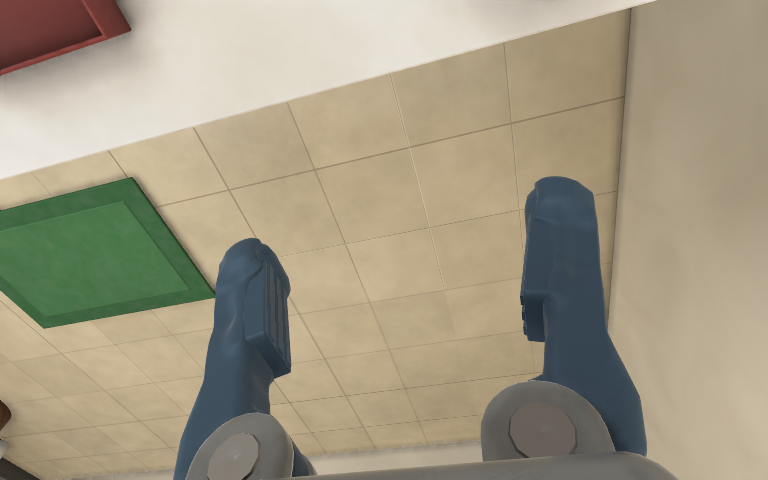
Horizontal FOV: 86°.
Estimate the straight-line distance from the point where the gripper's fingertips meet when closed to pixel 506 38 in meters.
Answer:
0.206

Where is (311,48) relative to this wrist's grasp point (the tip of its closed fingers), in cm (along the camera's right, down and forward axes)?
(-5.2, -12.7, 15.0)

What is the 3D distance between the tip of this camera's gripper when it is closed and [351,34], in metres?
0.198

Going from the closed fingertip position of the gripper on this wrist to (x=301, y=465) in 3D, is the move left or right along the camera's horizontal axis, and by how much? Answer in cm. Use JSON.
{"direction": "left", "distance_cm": 1.9}

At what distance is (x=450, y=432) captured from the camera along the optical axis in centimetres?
218.9

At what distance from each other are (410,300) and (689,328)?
2.896ft

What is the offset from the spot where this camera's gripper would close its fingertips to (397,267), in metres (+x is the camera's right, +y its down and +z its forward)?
(0.046, 0.102, 1.383)

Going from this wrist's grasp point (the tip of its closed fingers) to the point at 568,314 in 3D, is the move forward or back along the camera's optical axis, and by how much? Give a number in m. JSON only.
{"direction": "back", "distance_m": 0.046}

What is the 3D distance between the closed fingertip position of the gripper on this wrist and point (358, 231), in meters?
1.295

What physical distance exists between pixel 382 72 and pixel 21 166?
307mm

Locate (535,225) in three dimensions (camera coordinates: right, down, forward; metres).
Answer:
(0.036, -0.003, 0.098)

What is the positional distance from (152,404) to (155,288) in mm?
929

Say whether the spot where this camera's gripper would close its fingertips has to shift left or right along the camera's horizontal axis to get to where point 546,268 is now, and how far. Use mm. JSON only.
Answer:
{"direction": "right", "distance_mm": 30}

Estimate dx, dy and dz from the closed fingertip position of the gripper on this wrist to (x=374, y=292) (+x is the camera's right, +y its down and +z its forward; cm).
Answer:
(-4.1, 20.4, 146.4)

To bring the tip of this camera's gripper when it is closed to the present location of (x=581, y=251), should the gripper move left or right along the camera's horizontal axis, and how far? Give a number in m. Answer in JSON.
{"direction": "right", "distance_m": 0.039}

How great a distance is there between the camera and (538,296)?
8.2 centimetres

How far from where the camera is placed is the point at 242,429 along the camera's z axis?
74 millimetres

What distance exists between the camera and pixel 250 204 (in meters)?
1.366

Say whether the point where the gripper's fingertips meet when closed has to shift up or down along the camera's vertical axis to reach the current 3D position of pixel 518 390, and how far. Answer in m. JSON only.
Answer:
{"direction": "down", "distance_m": 0.025}

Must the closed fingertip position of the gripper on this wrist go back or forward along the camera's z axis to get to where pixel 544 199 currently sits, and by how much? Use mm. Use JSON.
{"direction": "back", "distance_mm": 23}
